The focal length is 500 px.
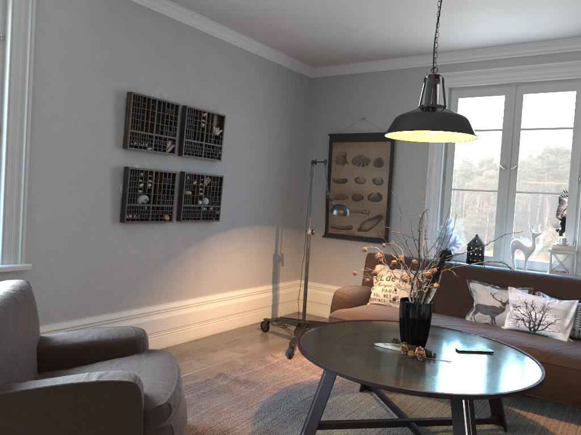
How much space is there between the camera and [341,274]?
544 centimetres

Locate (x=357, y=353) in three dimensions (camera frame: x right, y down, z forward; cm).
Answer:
(35, 73, 266)

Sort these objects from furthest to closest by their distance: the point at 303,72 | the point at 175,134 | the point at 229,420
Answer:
the point at 303,72
the point at 175,134
the point at 229,420

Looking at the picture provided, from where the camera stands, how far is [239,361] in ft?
12.7

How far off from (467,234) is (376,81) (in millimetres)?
1816

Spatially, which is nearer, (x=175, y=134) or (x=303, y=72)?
(x=175, y=134)

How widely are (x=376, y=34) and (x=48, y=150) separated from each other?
280cm

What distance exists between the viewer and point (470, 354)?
2752mm

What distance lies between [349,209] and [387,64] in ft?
5.03

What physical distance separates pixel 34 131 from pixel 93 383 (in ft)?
6.26

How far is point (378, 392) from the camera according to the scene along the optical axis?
126 inches

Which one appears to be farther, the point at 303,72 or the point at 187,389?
the point at 303,72

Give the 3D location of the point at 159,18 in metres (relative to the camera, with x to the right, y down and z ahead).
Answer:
(-1.01, -1.51, 3.88)

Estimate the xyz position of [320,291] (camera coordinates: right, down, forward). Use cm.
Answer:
(33, 86, 556)

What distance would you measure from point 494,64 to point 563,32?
0.65m

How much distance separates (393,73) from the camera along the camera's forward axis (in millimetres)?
5112

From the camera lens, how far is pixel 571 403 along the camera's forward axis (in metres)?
3.02

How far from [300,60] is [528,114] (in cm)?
229

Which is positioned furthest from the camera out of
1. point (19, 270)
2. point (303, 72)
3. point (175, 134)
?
point (303, 72)

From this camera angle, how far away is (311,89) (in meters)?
5.68

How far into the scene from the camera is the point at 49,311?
3.31 metres

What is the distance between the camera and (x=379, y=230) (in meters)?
5.14

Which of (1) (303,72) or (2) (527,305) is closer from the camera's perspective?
(2) (527,305)
